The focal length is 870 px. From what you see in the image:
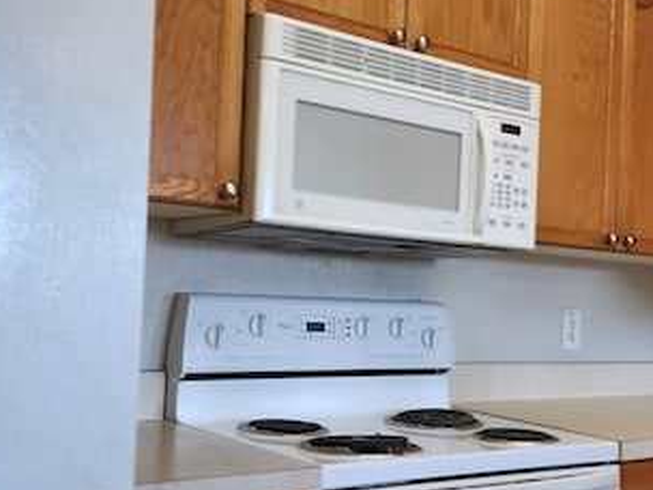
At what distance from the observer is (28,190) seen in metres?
0.95

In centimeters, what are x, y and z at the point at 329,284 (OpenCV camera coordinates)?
(1, 10, 209)

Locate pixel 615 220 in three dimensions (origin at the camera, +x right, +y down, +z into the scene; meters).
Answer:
(0.72, -0.06, 2.12)

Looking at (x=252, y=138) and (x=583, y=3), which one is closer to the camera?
(x=252, y=138)

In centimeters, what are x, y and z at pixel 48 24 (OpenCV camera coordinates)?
(-29, -23, 96)

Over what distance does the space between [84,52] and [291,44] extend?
70cm

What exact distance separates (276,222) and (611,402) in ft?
4.08

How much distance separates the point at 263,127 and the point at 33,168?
70 centimetres

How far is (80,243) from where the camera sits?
3.20 ft

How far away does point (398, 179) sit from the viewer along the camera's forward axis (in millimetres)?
1758

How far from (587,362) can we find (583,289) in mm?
215

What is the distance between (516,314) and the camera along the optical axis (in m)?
2.38

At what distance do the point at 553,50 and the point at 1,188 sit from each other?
1.46 m

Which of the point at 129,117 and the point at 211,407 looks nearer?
the point at 129,117

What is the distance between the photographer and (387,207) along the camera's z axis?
1.74m

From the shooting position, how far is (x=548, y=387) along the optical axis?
7.86 ft

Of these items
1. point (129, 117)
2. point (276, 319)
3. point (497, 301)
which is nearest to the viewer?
point (129, 117)

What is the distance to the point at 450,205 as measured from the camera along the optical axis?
181 centimetres

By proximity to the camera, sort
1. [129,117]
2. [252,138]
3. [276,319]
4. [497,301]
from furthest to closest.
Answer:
[497,301] → [276,319] → [252,138] → [129,117]

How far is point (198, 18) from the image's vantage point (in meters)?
1.60

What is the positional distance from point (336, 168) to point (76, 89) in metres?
0.76

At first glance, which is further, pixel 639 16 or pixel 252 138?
pixel 639 16

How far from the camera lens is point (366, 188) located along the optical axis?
1719mm
